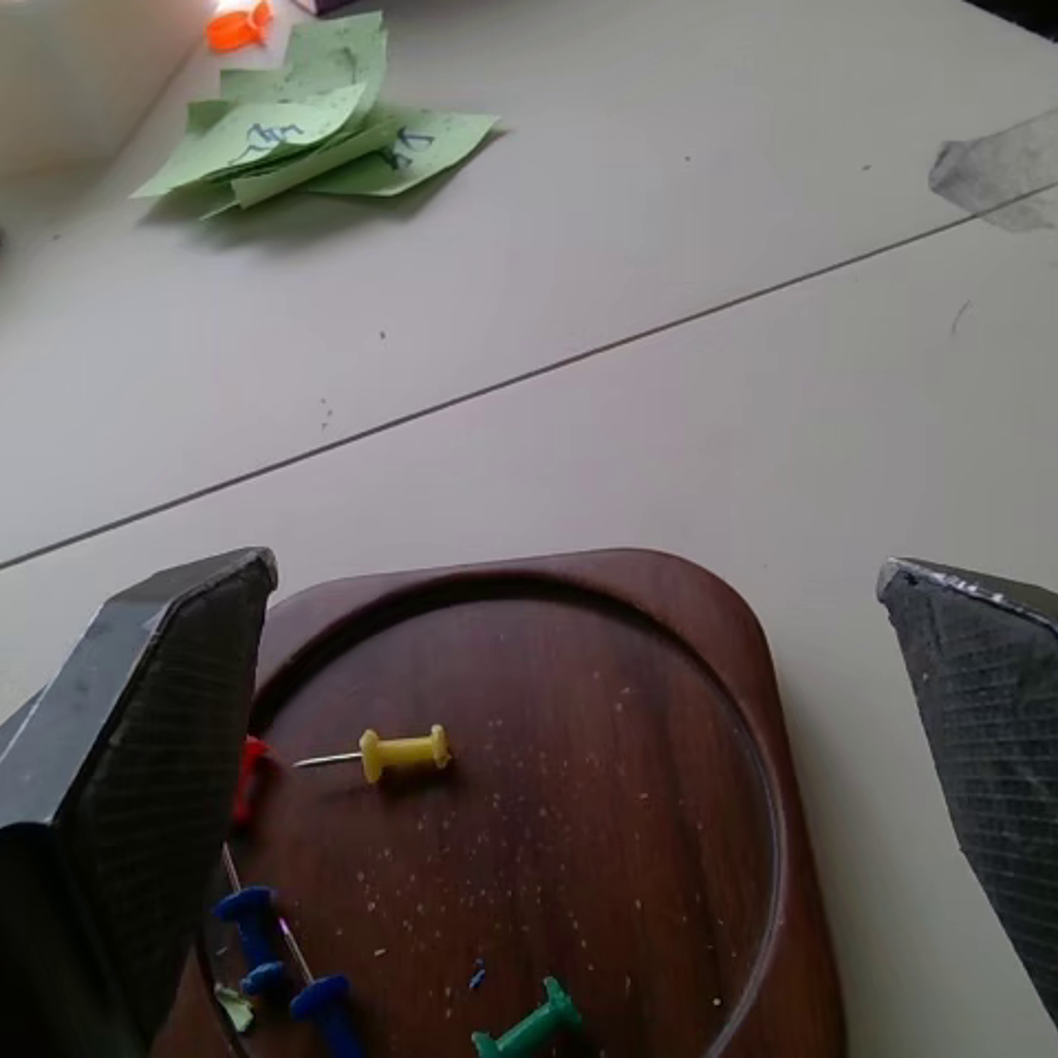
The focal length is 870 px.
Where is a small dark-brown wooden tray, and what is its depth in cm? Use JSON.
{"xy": [609, 843], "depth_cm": 12.8}
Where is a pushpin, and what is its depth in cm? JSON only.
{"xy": [554, 1015], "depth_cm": 11.4}
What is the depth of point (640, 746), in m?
0.135
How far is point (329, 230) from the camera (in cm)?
28.6
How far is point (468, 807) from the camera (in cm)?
13.7
